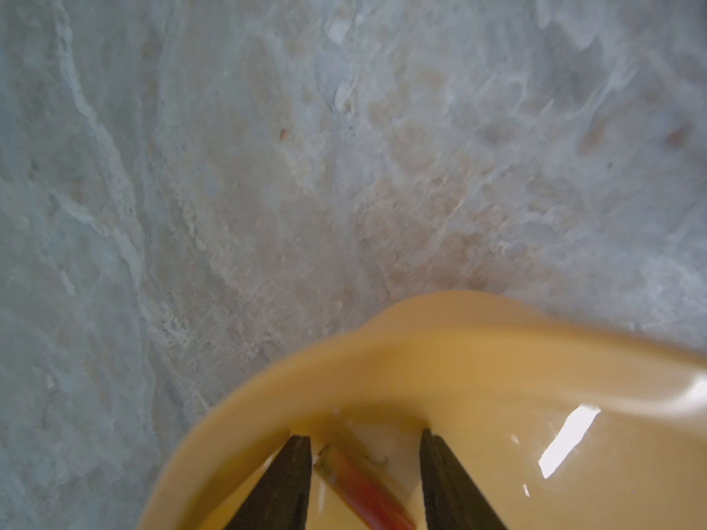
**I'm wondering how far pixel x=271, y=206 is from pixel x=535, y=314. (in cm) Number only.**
8.5

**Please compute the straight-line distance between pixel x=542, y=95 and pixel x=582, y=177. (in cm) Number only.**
2.2

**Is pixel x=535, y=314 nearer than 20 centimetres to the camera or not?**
Yes

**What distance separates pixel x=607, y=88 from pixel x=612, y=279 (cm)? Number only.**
4.3

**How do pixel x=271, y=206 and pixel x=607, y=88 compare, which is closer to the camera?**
pixel x=607, y=88

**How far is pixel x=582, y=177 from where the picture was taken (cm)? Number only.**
7.2

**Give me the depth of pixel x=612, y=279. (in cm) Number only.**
7.4

